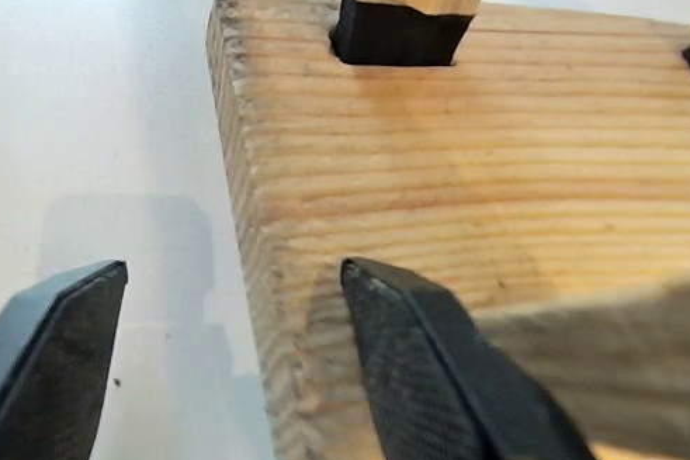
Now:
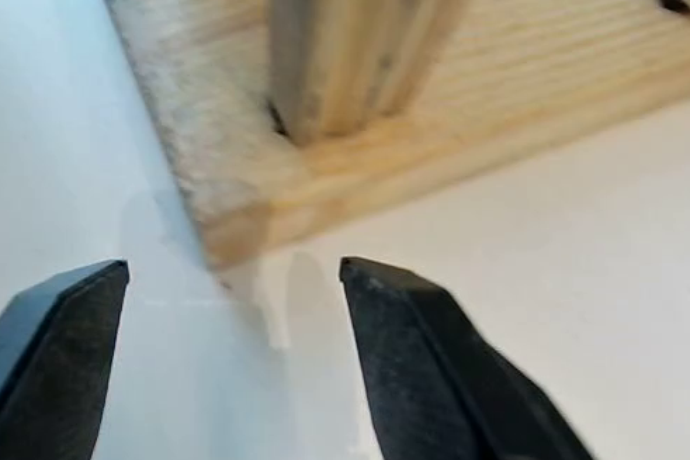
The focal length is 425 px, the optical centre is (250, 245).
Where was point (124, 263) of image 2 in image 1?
on the gripper
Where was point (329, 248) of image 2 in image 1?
[156, 275]
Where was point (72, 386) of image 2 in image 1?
on the gripper
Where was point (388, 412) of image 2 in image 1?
on the gripper
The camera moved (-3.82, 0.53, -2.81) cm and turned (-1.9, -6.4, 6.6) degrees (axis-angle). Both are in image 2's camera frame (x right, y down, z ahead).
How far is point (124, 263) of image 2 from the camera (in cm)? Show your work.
Same point in image 1: it moves with the camera, so can't triangulate
Depth by eye ≈ 10.0 cm
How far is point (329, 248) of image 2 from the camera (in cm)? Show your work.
Same point in image 1: (156, 275)
Lens distortion: small
With the camera's turn undone = (156, 275) rotated by (1.9, 6.4, -6.6) degrees = (208, 268)
Parallax in x = 208 − 329 = -121 px
Pixels from centre = 208 − 250 = -42 px
Depth = (focal length × move right − pixels from centre × move ahead) ÷ parallax = (425 × (-3.82) − (-42) × (-2.81)) ÷ (-121) = (-1623.5 − 118.02) ÷ (-121) = -1741.52 ÷ (-121) = 14.4 cm
